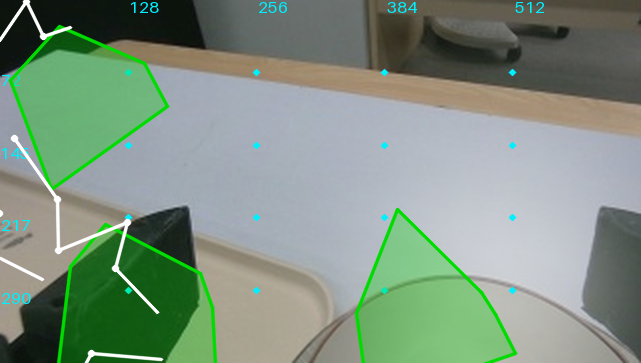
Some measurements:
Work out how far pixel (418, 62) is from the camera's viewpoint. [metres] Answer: 1.78
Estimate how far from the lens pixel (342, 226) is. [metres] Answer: 0.30
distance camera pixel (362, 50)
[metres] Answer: 1.52
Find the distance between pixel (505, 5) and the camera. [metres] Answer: 1.25
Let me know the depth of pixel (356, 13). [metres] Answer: 1.45
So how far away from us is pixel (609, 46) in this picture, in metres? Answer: 1.70
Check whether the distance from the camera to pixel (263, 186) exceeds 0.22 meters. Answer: Yep
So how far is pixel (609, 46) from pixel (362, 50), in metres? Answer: 1.05
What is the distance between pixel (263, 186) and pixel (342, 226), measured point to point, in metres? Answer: 0.08
